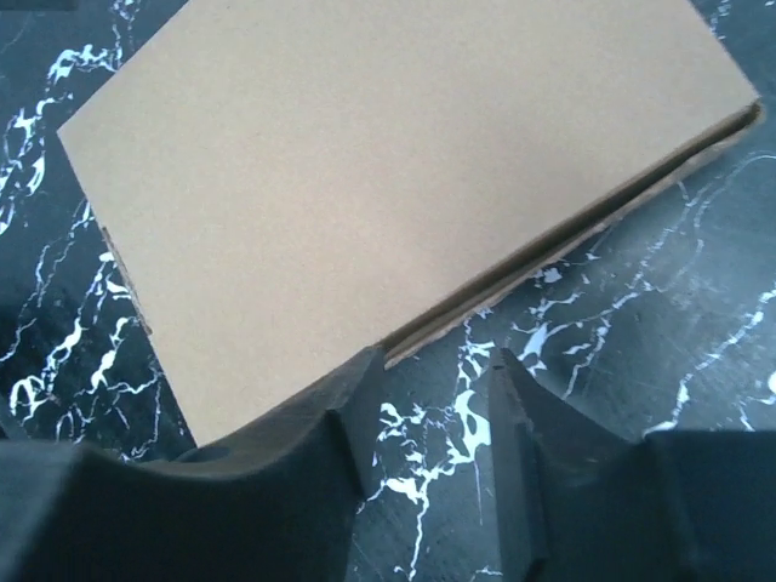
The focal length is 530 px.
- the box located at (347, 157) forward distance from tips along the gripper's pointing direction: 0.097 metres
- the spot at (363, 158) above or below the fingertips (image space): above
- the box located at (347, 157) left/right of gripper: left
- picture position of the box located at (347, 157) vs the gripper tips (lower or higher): higher
